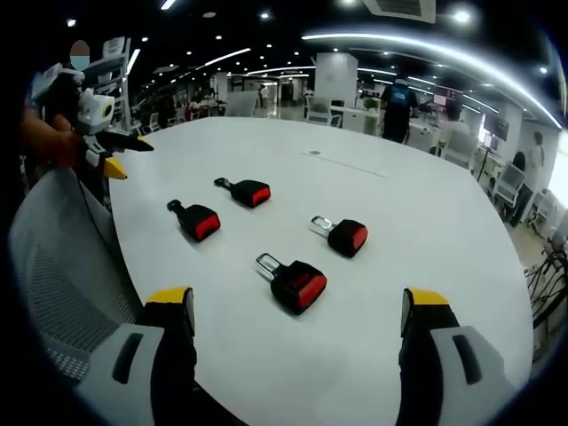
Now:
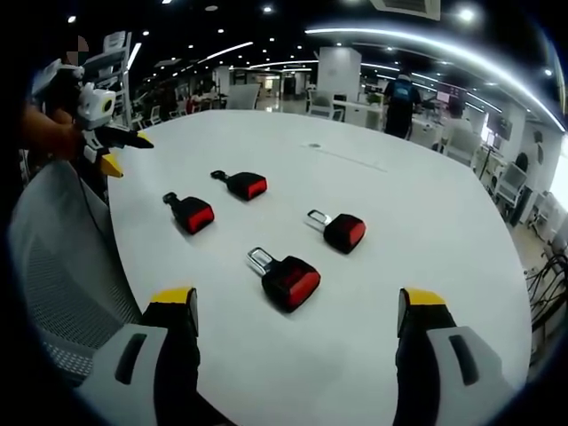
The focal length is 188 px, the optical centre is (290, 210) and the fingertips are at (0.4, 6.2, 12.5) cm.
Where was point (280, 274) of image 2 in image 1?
[289, 278]
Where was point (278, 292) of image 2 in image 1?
[288, 295]
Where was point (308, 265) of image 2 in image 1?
[315, 269]
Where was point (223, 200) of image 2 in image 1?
[227, 207]
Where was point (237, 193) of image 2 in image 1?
[241, 201]
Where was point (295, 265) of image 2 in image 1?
[302, 270]
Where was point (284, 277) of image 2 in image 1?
[292, 281]
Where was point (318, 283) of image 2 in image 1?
[324, 286]
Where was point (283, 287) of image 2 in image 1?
[292, 290]
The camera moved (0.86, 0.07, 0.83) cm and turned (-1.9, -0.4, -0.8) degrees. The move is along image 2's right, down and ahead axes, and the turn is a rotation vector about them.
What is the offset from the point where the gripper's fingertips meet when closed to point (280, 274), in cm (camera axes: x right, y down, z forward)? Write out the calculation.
Same point in image 1: (289, 278)
Lens distortion: small
Without the rotation = (289, 278) rotated by (1.9, 0.4, 0.8) degrees = (289, 271)
Parallax in x = 289 - 280 = 9 px, too small to triangulate
Depth ≈ 18.5 cm
Right of the camera ≈ -0.9 cm
Down from the camera ≈ 6.6 cm
Offset = (right, down, depth) - fingertips = (-0.9, 6.6, 18.5) - (0.4, 6.2, 12.5) = (-1.3, 0.4, 6.0) cm
Would the fingertips close on that exact spot? no
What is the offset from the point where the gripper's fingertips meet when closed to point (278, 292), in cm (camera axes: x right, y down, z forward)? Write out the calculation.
Same point in image 1: (288, 295)
Lens distortion: small
Without the rotation = (288, 295) rotated by (1.9, 0.4, 0.8) degrees = (288, 288)
Parallax in x = 288 - 278 = 10 px
Pixels from centre = 288 - 290 = -2 px
Depth = (focal length * move right - pixels from centre * move ahead) / parallax = (188 * 0.86 - (-2) * 0.83) / 10 = (161.68 - (-1.66)) / 10 = 163.34 / 10 = 16.3 cm
Right of the camera ≈ -1.1 cm
Down from the camera ≈ 7.6 cm
Offset = (right, down, depth) - fingertips = (-1.1, 7.6, 16.3) - (0.4, 6.2, 12.5) = (-1.5, 1.4, 3.8) cm
Would the fingertips close on that exact spot? no
